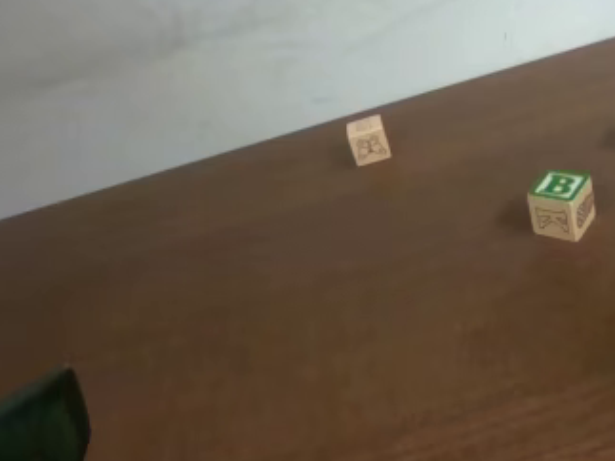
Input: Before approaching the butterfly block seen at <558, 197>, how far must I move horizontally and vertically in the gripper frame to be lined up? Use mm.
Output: right 99 millimeters / down 101 millimeters
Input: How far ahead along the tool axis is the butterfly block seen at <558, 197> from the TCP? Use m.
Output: 0.258 meters
